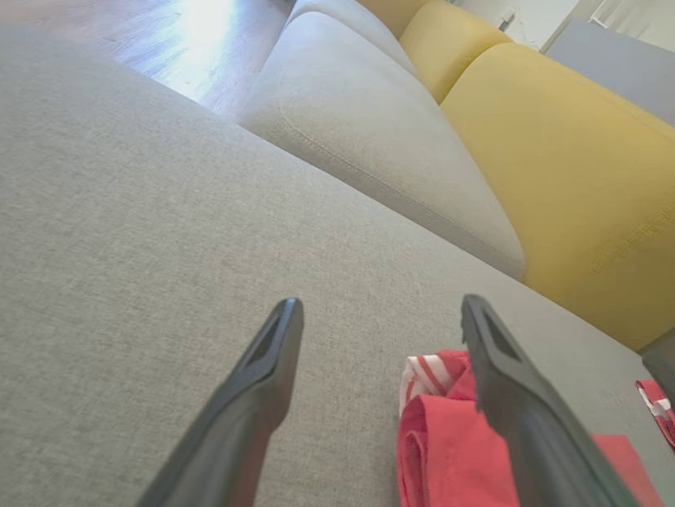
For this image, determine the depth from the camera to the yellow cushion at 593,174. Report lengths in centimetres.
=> About 75.1 centimetres
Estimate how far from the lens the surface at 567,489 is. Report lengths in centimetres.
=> About 5.3 centimetres
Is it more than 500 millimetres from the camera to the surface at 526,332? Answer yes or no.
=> No
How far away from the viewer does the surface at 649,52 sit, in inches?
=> About 45.1 inches
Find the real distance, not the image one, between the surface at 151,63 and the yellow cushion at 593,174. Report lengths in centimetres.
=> About 123.0 centimetres
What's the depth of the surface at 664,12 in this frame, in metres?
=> About 1.485 metres
